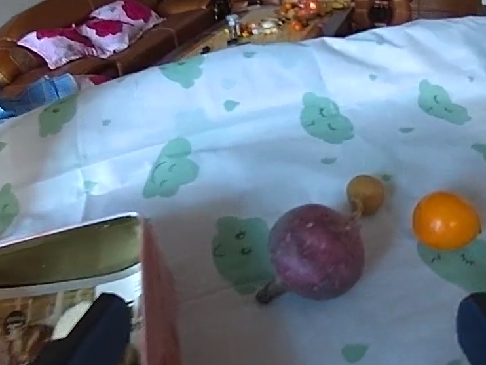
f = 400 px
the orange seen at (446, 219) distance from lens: 21.4cm
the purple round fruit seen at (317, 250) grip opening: 4.7cm
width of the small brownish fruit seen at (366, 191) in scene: 2.7cm
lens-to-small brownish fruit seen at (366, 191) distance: 25.5cm
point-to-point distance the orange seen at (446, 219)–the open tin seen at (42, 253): 24.3cm
